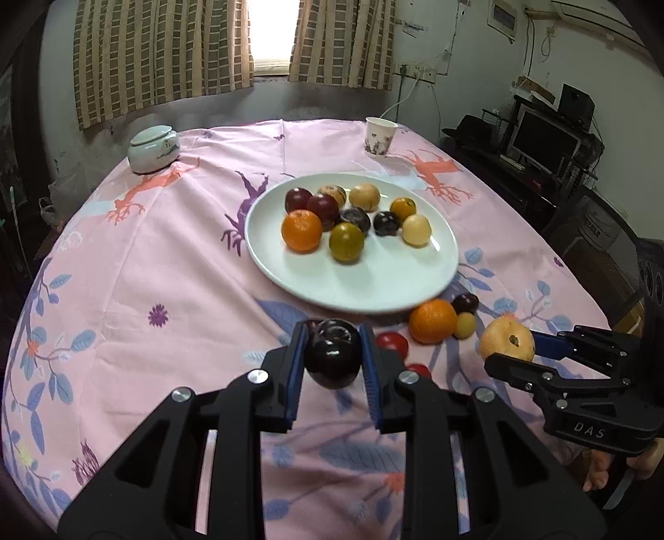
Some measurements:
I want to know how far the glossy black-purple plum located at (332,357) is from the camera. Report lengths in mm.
It's 109 mm away.

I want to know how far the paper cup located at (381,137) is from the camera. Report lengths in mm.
It's 493 mm away.

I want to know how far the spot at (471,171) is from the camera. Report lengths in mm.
It's 1091 mm away.

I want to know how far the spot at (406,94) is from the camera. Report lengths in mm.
It's 1070 mm away.

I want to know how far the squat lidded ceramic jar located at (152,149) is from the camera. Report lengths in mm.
It's 413 mm away.

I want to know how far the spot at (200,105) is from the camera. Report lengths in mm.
It's 897 mm away.

